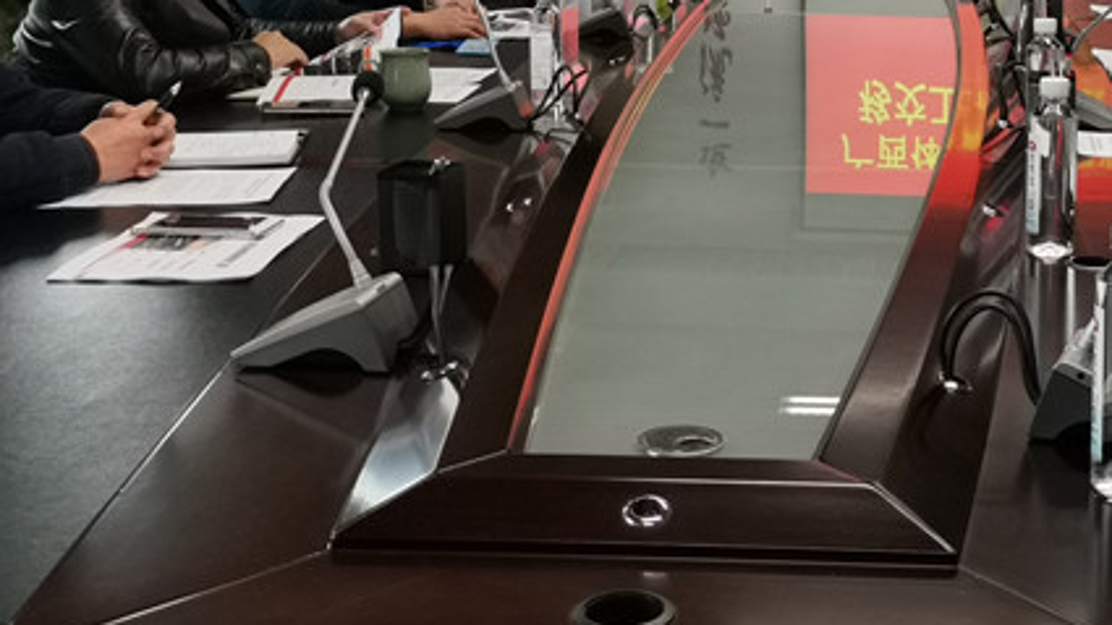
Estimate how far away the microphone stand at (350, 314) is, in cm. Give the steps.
Opposite edges: (375, 74), (242, 373)
Physical size across the line of sight ≈ 28.9 cm
Size in the image = √((375 − 242)² + (373 − 74)²) = 327 px
Focal length ≈ 1750 px
Distance from the camera = focal length × physical size ÷ size in the image = 1750 × 28.9 ÷ 327 = 154.7 cm
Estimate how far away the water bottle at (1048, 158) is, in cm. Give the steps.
Opposite edges: (1051, 75), (1050, 264)
Physical size across the line of sight ≈ 20.6 cm
Size in the image = √((1051 − 1050)² + (264 − 75)²) = 189 px
Distance from the camera = focal length × physical size ÷ size in the image = 1750 × 20.6 ÷ 189 = 190.7 cm
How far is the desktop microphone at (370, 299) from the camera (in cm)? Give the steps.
Opposite edges: (376, 73), (240, 373)
Physical size across the line of sight ≈ 29.1 cm
Size in the image = √((376 − 240)² + (373 − 73)²) = 329 px
Distance from the camera = focal length × physical size ÷ size in the image = 1750 × 29.1 ÷ 329 = 154.8 cm
